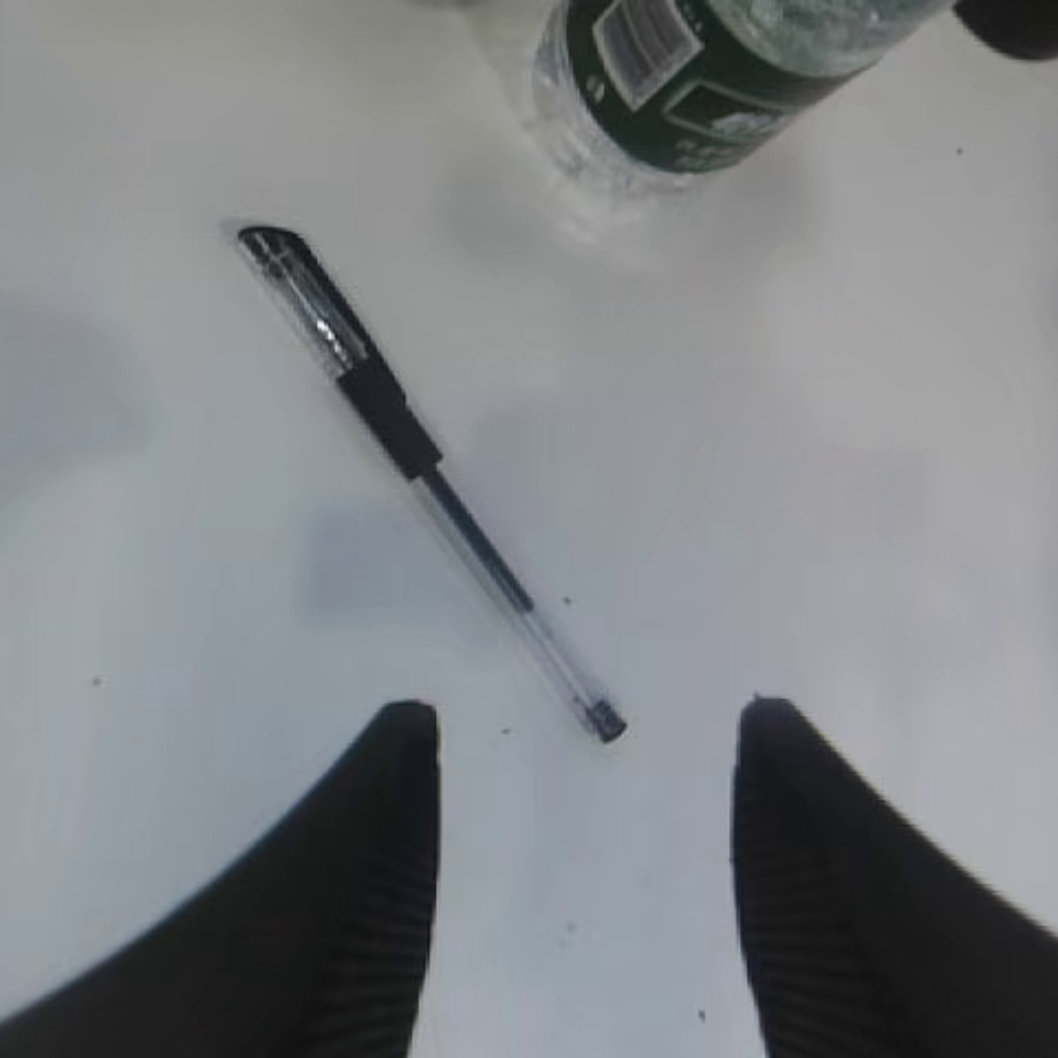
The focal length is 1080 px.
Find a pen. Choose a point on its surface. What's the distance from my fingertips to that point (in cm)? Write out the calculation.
Where the fingertips would meet: at (589, 778), depth ≈ 12.0 cm
Pen: at (344, 351), depth ≈ 25.5 cm
Forward = object depth - fingertip depth = 25.5 - 12.0 = 13.5 cm
Right of the fingertips ≈ -5.5 cm
Down from the fingertips ≈ -6.5 cm
Distance = √(forward² + right² + down²) = √(13.5² + (-5.5)² + (-6.5)²) = 16.0 cm
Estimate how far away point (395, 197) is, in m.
0.269
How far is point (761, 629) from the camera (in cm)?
30.3
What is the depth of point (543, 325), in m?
0.283
